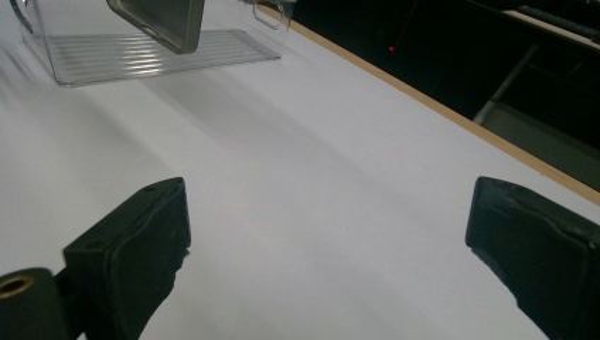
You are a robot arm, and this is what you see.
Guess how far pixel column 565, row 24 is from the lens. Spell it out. one hundred ten centimetres
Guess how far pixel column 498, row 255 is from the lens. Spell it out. eight centimetres
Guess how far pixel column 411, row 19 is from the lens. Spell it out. one hundred seventy-two centimetres
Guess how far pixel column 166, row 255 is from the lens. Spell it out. eight centimetres
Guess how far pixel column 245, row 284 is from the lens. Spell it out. sixteen centimetres
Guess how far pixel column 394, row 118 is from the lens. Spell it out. thirty-six centimetres
